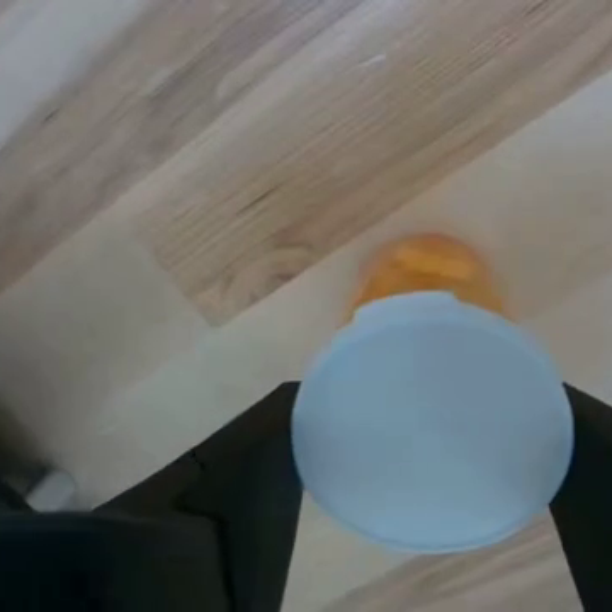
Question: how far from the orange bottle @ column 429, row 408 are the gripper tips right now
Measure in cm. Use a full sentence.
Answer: The Euclidean distance from the gripper fingertips to the orange bottle @ column 429, row 408 is 2.8 cm.

